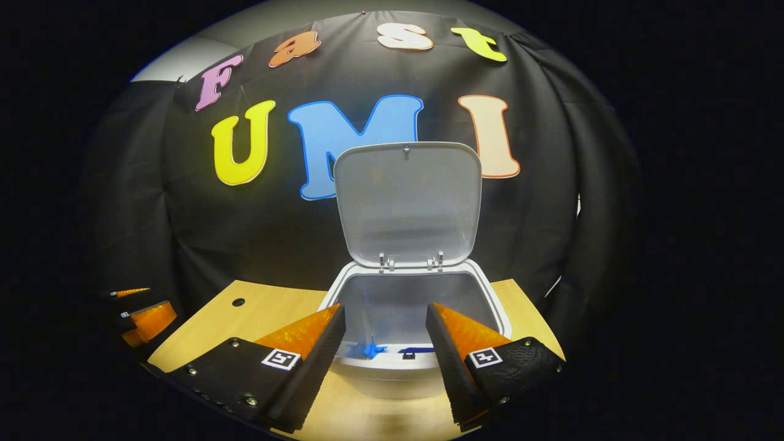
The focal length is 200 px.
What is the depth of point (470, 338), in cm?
8.7
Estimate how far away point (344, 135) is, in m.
0.456
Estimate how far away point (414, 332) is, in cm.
38.1
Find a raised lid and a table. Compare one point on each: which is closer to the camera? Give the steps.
Raised lid: pixel (407, 202), depth ≈ 25.7 cm
Table: pixel (269, 306), depth ≈ 50.0 cm
Depths: 25.7 < 50.0
Closer: raised lid
